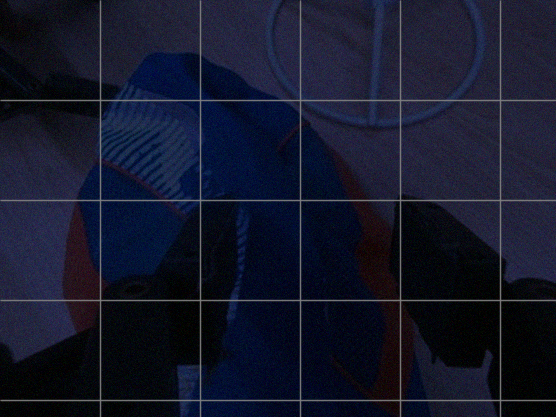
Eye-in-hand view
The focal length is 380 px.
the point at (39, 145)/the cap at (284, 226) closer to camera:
The cap at (284, 226)
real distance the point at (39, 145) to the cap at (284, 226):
19 centimeters
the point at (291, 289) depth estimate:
11 centimeters
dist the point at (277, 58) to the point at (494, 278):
21 centimeters
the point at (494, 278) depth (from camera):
7 centimeters
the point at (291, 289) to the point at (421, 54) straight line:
20 centimeters
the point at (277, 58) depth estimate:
24 centimeters
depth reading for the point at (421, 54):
24 centimeters
